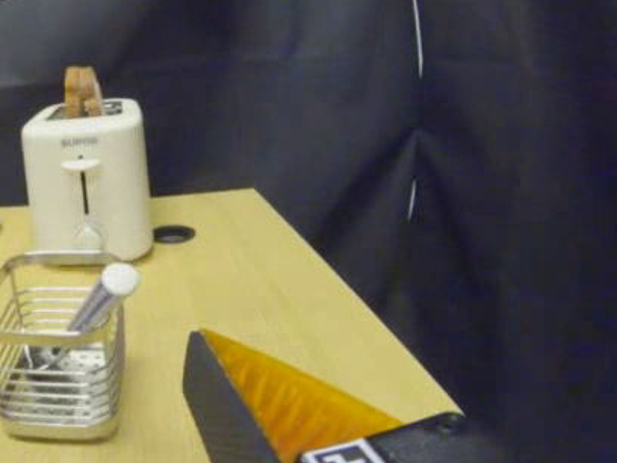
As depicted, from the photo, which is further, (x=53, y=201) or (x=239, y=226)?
(x=239, y=226)

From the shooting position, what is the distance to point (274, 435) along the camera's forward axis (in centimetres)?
10.7

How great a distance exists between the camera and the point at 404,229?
1005 mm

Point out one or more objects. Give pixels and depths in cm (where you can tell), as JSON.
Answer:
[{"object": "square wire basket", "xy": [50, 348]}, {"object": "white toaster", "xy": [85, 179], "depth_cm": 41.7}, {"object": "spoon", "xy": [96, 303]}]

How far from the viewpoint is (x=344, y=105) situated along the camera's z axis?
85.4 centimetres

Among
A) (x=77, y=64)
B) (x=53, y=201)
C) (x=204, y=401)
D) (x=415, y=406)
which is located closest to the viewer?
(x=204, y=401)

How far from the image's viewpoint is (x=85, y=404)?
0.757 feet

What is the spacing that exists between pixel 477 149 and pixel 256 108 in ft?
1.320

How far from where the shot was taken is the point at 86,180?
1.372ft

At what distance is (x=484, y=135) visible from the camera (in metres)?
0.776

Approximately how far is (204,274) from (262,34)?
508 mm

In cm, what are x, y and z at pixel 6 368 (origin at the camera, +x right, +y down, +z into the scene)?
(-15.1, 9.3, 21.9)

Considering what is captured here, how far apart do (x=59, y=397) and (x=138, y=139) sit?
303mm

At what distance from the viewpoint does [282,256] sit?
53.1 centimetres

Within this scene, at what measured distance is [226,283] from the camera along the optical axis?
463 mm

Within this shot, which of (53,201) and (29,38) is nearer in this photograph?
(53,201)

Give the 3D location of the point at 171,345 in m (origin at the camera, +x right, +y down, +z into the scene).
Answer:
(-0.095, 0.099, 0.349)

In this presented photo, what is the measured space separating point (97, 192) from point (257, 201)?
31.8cm
